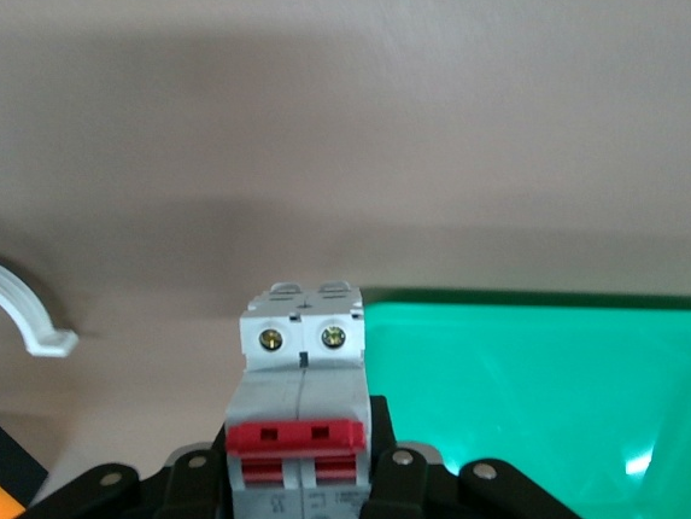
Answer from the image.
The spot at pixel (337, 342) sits 131 mm from the camera.
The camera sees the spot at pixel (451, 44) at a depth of 254 mm.
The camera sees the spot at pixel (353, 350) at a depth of 130 mm.
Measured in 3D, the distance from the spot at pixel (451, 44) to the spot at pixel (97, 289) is 264 mm.
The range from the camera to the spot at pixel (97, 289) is 301 mm.
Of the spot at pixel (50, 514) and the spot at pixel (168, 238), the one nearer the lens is the spot at pixel (50, 514).
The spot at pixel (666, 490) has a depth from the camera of 412 mm.
